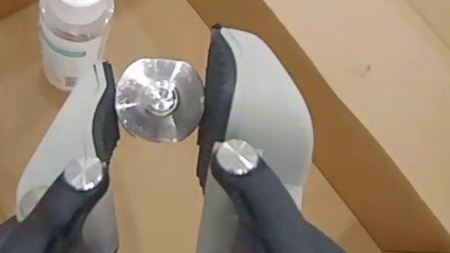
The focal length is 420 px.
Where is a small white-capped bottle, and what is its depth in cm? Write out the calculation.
Position in the image: (74, 24)
Edges: (38, 4), (111, 22)
Apparent size = sqrt((111 - 38)^2 + (22 - 4)^2) = 75 px
Actual size: about 3.7 cm
Distance = focal length * actual size / apparent size = 420 * 3.7 / 75 = 20.7 cm
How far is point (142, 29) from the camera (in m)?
0.326
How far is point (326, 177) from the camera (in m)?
0.317
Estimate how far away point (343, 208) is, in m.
0.312
